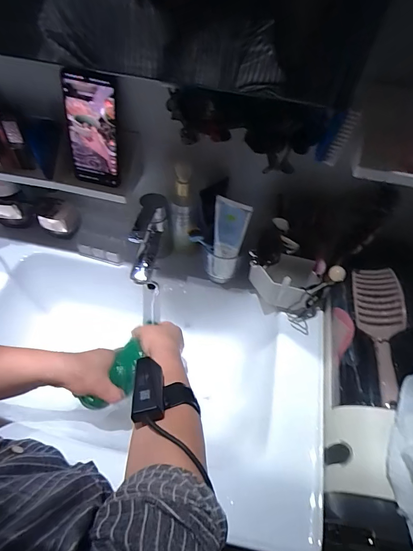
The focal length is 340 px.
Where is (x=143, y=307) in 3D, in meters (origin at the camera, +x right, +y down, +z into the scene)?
(-0.131, 0.067, 0.712)

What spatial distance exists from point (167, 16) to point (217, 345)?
0.619 metres

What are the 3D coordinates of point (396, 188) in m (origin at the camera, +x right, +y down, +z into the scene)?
(0.281, -0.128, 0.508)

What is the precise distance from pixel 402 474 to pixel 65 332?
62.9cm

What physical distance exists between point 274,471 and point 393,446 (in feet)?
0.532

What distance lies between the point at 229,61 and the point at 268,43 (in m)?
0.077

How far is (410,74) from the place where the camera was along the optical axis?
39.5cm

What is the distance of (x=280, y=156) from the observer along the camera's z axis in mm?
460

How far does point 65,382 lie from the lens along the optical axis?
0.446 m

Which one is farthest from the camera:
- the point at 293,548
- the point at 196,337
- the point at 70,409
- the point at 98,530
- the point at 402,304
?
the point at 196,337

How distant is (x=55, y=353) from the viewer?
1.515 feet

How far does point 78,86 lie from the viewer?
1.583 feet

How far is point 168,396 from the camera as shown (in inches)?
15.70

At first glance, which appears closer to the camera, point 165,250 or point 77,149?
point 77,149

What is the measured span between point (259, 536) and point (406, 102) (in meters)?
0.556

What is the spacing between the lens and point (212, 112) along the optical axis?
1.333 ft

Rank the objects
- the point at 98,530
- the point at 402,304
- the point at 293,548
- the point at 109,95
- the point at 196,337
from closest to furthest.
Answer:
the point at 98,530 < the point at 293,548 < the point at 109,95 < the point at 402,304 < the point at 196,337

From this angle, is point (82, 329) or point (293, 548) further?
point (82, 329)

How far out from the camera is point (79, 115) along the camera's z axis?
507mm

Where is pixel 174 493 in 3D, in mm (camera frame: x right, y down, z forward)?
(-25, 174, 273)

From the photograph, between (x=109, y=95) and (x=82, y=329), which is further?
(x=82, y=329)

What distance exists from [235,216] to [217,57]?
0.341 meters

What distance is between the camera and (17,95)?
523mm
